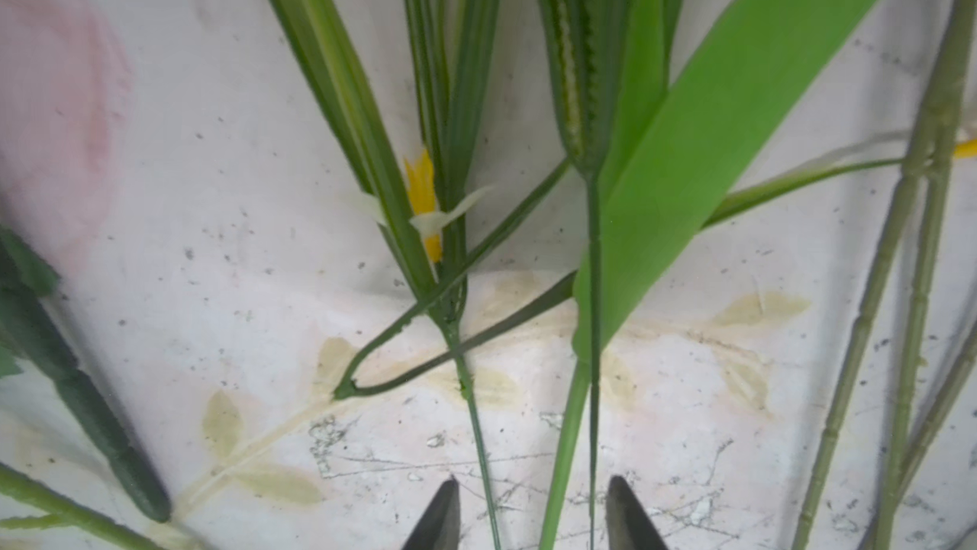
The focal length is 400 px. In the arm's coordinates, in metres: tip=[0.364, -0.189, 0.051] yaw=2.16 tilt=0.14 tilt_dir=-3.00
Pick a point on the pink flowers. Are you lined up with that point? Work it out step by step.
Pink flowers: pixel (945, 86)
Going straight down, the gripper lands at: (527, 406)
Error right in the picture ≈ 0.100 m
Error up in the picture ≈ 0.086 m
Picture right, in the arm's axes = (cos(yaw), sin(yaw)) = (cos(2.16), sin(2.16)) = (-0.556, 0.831)
Picture up, in the arm's axes = (-sin(yaw), cos(yaw)) = (-0.831, -0.556)
Move = error right × picture right + error up × picture up = 0.100 × (-0.556, 0.831) + 0.086 × (-0.831, -0.556) = (-0.127, 0.035) m
Goal = tip + move = (0.364, -0.189) + (-0.127, 0.035) = (0.237, -0.154) m
Distance to move = √((-0.127)² + 0.035²) = 0.132 m
Lined up (within 0.02 m)? 0.132 ≥ 0.02, so no
